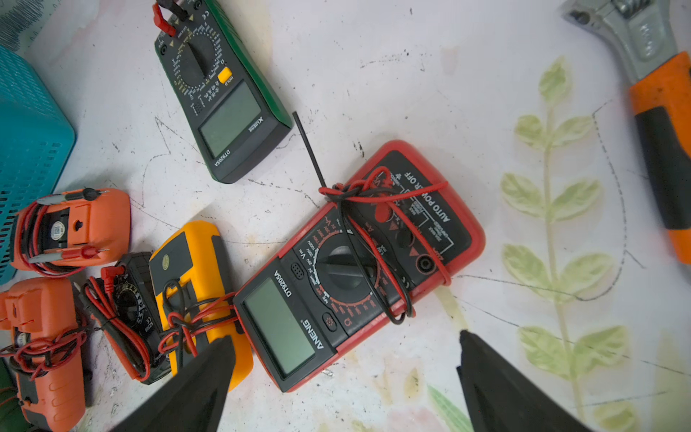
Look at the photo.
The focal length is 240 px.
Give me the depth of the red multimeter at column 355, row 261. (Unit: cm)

About 15.3 cm.

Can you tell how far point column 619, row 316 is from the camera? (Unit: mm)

Its depth is about 142 mm.

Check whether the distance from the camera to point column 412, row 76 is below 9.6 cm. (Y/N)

N

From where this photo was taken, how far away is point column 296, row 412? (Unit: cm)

21.4 cm, roughly.

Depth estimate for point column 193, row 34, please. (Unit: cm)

Point column 193, row 34 sits about 22.9 cm away.

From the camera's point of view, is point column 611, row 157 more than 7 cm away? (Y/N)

Y

